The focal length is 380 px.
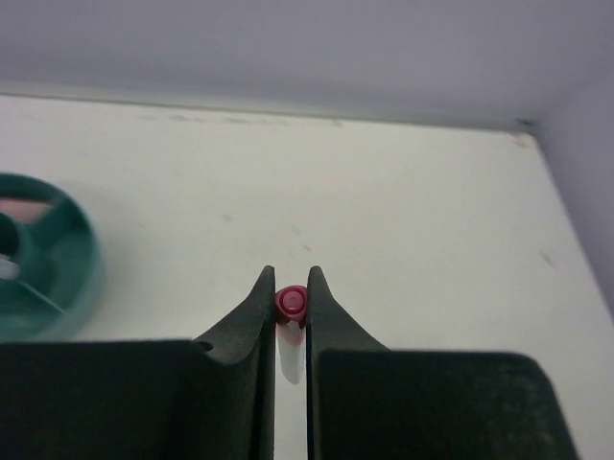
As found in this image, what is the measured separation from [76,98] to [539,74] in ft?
2.23

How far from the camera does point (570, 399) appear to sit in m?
0.54

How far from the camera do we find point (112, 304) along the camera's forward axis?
15.19 inches

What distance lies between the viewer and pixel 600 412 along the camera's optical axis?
1.787 feet

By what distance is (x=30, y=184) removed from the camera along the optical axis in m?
0.32

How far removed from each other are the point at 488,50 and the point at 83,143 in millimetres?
553

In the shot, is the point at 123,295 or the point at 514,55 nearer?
the point at 123,295

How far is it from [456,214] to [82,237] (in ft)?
1.68

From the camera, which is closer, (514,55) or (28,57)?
(28,57)

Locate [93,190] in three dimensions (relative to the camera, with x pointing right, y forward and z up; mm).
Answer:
(-250, 423, 49)

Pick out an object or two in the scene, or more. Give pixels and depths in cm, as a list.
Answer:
- red cap [291,304]: 12.6 cm

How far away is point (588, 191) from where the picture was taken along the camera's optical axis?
0.72 meters

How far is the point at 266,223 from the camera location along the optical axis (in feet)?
1.57

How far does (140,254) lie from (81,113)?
0.20 meters

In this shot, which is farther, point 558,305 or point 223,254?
point 558,305

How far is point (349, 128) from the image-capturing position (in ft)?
1.94

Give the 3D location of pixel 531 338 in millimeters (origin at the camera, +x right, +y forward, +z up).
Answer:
(328, 554, -159)

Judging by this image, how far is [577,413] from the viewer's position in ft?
1.74
